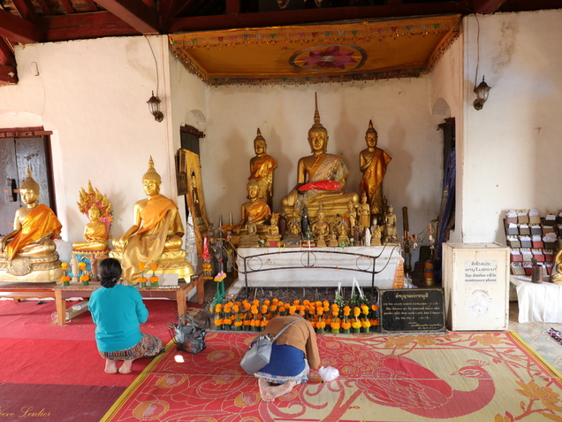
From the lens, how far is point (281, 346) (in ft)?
9.58

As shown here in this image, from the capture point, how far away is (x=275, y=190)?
25.1 ft

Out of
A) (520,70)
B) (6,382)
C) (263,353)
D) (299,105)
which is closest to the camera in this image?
(263,353)

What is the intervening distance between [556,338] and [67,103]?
6.83m

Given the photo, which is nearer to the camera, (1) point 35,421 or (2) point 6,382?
(1) point 35,421

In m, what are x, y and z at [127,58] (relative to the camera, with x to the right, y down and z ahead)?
(-2.19, -2.17, 5.53)

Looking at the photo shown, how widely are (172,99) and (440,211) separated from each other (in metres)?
4.60

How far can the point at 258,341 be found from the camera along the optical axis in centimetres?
288

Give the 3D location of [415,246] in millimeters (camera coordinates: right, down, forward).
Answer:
(1809, 475, 5177)

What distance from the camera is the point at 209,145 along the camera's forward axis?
7.57 meters

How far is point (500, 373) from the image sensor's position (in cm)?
324

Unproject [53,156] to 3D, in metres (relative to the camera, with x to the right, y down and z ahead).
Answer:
(-3.55, -0.86, 6.06)

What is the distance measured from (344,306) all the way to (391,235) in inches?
84.5

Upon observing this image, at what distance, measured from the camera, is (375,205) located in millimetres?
6971

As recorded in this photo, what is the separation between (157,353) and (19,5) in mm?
5065

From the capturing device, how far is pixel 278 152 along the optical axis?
7563 mm

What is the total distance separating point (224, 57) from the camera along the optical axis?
6.11 m

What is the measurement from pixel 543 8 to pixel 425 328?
429 cm

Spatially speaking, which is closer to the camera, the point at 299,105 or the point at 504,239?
the point at 504,239

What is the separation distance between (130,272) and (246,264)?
1.60 metres

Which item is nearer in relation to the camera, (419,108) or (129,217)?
(129,217)

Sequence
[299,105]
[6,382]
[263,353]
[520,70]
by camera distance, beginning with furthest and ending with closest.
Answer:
[299,105] → [520,70] → [6,382] → [263,353]

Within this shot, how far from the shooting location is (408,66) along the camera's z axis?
22.4ft
